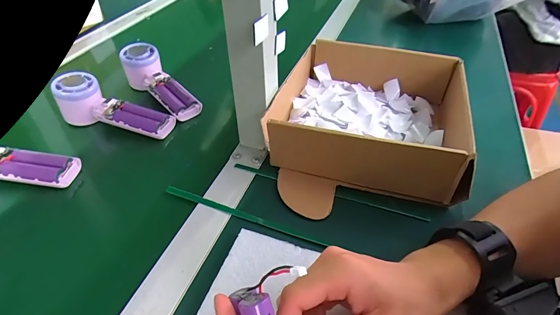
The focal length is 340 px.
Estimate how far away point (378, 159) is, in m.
0.391
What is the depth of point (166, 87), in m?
0.497
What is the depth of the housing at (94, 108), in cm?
47.1
